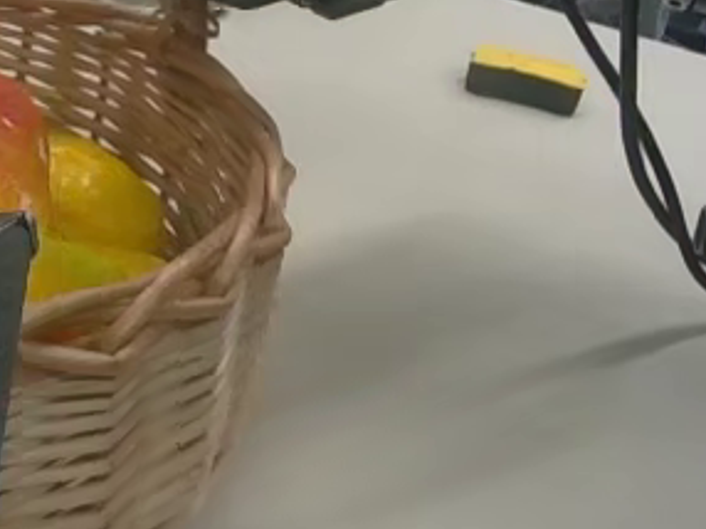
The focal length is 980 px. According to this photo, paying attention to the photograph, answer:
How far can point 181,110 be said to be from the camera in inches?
12.61

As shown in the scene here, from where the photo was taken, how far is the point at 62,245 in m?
0.296

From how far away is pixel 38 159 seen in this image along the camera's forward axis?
0.282 m

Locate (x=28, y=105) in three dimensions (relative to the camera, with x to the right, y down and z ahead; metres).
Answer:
(-0.100, -0.049, 0.290)

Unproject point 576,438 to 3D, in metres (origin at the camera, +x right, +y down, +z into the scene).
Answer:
(0.077, 0.060, 0.355)

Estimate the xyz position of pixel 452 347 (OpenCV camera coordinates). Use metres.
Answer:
(0.037, 0.031, 0.379)

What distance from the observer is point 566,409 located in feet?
1.200

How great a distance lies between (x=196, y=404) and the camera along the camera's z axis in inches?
9.91

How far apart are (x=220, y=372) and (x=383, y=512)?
0.077 meters

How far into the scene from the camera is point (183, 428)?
25.1 cm

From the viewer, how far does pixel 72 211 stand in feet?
1.037

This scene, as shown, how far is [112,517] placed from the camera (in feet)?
0.797

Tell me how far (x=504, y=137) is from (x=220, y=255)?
0.356m

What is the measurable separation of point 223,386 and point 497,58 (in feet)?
1.312

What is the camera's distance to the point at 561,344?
15.69 inches
